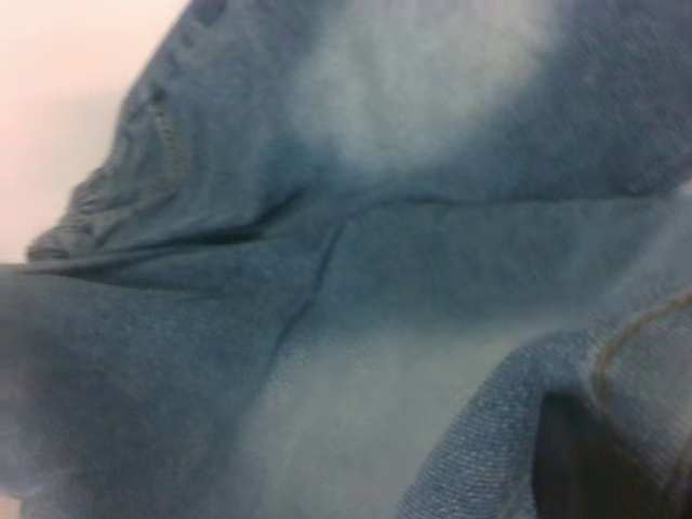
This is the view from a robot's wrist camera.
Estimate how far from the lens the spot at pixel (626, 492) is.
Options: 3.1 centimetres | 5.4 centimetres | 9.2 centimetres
9.2 centimetres
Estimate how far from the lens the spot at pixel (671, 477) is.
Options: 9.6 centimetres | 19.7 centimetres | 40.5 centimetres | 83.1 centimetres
9.6 centimetres
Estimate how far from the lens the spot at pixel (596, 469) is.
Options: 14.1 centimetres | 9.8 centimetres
9.8 centimetres
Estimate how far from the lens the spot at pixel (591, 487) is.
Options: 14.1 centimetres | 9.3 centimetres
9.3 centimetres
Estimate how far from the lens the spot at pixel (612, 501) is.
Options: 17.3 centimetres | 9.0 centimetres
9.0 centimetres
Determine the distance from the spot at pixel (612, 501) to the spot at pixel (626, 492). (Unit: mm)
4 millimetres
